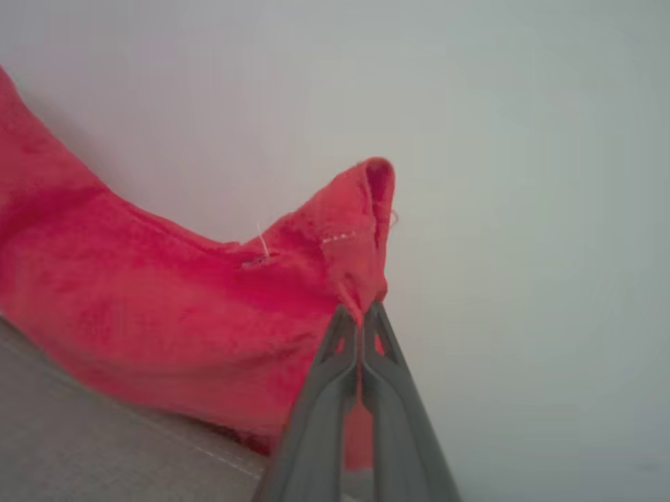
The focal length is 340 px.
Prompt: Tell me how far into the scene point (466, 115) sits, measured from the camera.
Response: The camera is 241 mm from point (466, 115).

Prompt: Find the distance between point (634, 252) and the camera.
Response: Maybe 215 mm.

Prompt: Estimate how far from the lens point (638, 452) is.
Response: Roughly 204 mm from the viewpoint.

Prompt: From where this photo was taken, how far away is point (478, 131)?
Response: The camera is 240 mm from point (478, 131).

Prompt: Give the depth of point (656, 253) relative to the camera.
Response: Maybe 212 mm.

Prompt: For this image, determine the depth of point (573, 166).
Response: Roughly 226 mm.

